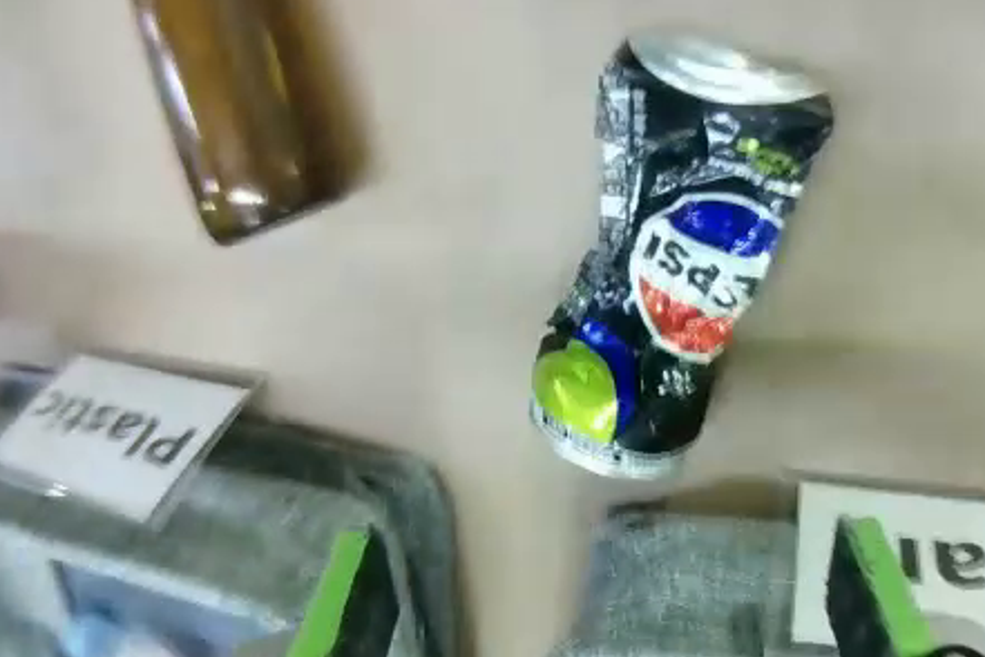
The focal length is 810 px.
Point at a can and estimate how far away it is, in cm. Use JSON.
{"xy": [711, 132], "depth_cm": 21.5}
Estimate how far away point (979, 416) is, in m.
0.26
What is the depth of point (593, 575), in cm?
27.5
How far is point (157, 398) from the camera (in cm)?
31.6
